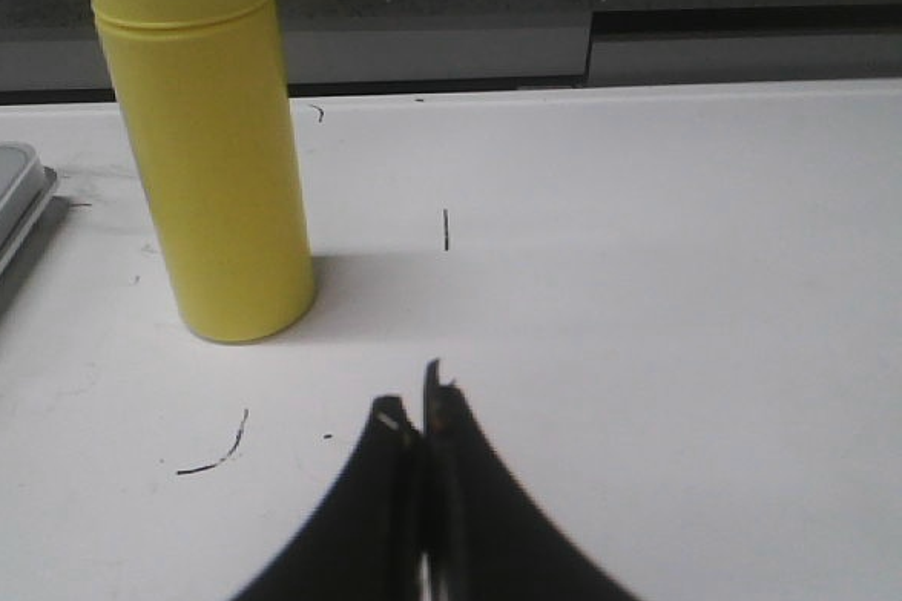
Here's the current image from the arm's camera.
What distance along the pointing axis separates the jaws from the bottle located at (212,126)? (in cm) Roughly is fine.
About 17 cm.
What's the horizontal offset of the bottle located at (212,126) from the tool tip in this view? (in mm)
74 mm left, roughly.
